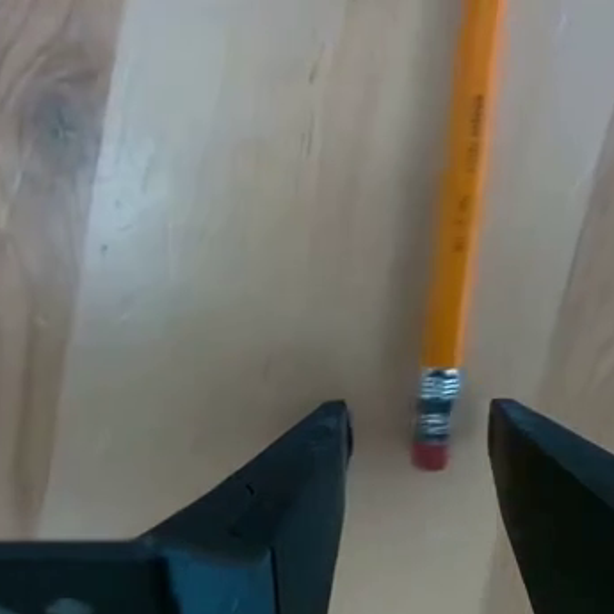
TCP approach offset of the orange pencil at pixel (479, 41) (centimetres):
1.4
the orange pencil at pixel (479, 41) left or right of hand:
right
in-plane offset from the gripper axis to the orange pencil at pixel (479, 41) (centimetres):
right by 1.1 / up by 6.8
